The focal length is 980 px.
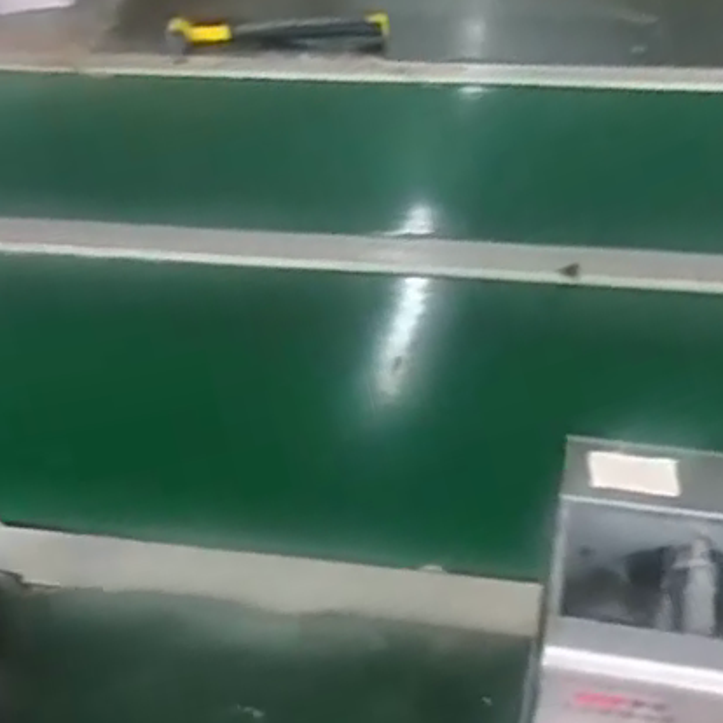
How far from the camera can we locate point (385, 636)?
52.3 cm

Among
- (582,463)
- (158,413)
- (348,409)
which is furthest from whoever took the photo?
(348,409)

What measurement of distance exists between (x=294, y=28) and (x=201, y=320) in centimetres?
54.1

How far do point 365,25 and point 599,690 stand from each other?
93.4cm

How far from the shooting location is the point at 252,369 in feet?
5.23

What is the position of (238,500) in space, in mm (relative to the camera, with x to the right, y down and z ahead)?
(-200, 228, 1579)

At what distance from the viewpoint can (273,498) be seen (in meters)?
1.62

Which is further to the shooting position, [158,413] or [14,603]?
[158,413]

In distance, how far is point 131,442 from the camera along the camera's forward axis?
1.50 meters

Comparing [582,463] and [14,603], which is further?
[14,603]

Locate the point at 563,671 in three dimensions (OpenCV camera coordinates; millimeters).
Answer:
(74, 114, 350)

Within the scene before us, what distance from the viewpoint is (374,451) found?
174.1 centimetres

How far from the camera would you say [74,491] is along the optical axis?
1460 millimetres

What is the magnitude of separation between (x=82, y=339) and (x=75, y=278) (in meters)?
0.09

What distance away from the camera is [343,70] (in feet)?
3.68

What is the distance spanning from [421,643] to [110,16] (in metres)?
0.92

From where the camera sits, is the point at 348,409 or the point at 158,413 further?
the point at 348,409

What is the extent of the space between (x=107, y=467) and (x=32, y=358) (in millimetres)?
193

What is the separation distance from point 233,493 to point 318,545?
0.19 m

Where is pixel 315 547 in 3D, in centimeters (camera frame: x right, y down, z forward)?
(-8.0, 32.4, 167.1)

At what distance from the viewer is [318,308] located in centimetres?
161.9

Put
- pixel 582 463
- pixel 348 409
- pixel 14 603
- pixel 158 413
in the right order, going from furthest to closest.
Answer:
pixel 348 409 > pixel 158 413 > pixel 14 603 > pixel 582 463

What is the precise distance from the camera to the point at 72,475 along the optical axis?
4.791ft
